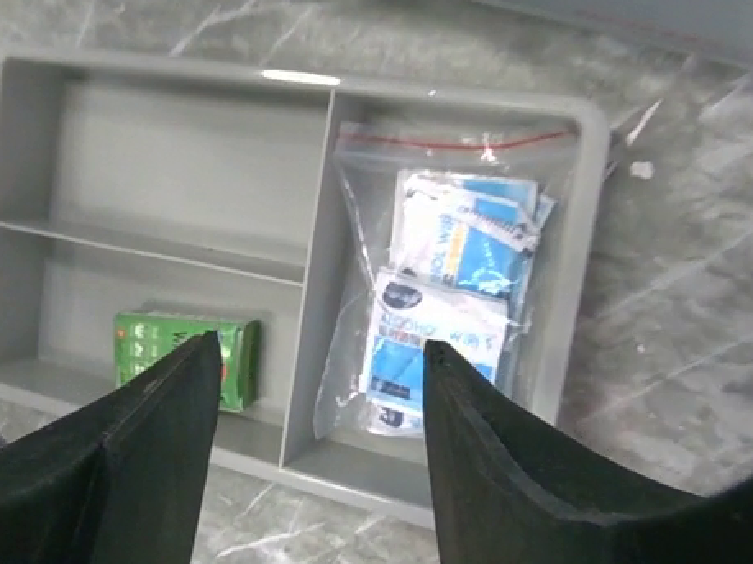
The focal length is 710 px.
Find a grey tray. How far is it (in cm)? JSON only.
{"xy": [159, 189], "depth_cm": 29.9}
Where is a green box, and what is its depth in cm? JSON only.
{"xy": [150, 332], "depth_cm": 28.1}
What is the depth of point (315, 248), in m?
0.242
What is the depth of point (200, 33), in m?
0.288
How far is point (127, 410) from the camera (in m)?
0.100
